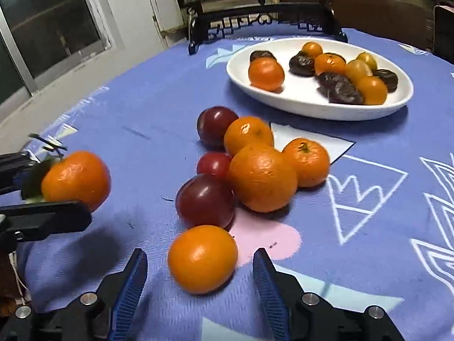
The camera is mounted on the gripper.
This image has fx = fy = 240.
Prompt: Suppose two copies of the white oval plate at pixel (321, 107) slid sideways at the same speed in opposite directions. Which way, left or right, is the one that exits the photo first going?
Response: right

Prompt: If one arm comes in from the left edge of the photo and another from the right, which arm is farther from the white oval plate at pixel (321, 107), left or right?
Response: left

